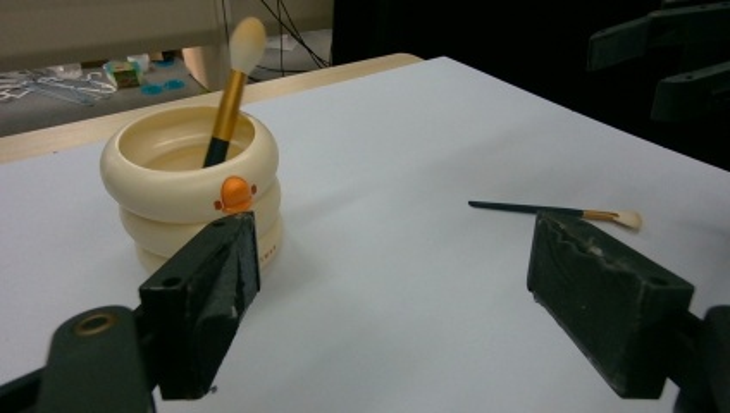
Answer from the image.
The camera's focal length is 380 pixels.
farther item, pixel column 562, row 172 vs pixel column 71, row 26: pixel column 71, row 26
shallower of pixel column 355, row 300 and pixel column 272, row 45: pixel column 355, row 300
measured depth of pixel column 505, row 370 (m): 0.234
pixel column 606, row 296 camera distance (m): 0.071
